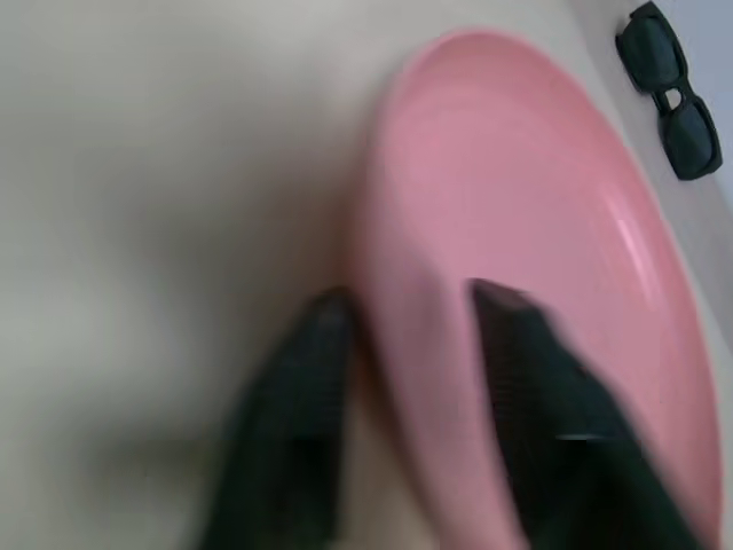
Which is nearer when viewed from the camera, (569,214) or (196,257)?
(196,257)

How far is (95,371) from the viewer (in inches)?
3.10

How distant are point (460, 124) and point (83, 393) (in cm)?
13.4

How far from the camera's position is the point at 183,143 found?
101 mm

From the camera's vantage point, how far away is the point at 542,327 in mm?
76

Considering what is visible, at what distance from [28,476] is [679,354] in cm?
24.2

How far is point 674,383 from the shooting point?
0.662ft

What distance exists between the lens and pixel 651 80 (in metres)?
0.372

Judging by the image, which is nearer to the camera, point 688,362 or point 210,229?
point 210,229

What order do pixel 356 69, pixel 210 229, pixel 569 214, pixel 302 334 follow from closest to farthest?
pixel 302 334, pixel 210 229, pixel 356 69, pixel 569 214

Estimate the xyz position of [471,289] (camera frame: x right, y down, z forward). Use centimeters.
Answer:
(2.2, 0.3, 9.2)

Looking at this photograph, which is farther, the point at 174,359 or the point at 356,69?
the point at 356,69

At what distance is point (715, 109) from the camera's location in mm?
452

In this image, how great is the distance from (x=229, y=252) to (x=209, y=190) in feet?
0.049

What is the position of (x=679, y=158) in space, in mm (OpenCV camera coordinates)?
(274, -99, 388)

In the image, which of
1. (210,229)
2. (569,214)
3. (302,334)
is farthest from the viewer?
(569,214)

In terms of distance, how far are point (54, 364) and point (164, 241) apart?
30 millimetres

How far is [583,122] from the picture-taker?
0.199m

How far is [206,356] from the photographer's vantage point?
9.0 cm

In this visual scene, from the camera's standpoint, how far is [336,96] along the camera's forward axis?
13.5cm

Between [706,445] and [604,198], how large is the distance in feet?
0.375

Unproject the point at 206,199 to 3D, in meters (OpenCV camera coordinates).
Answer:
(-0.034, -0.016, 0.100)

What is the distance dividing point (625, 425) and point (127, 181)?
0.321 feet
